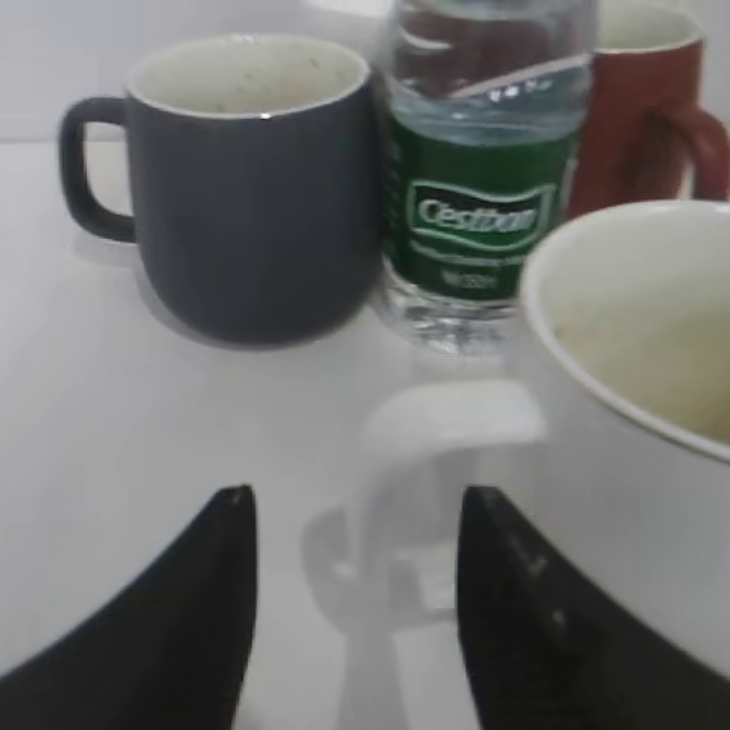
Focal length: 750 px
Does the end effector need a leftward or rightward shift to align with the wide white ceramic cup near (682, 394)?
right

How much more forward travel do the fingers need to be level with the wide white ceramic cup near (682, 394)?
7.1 centimeters

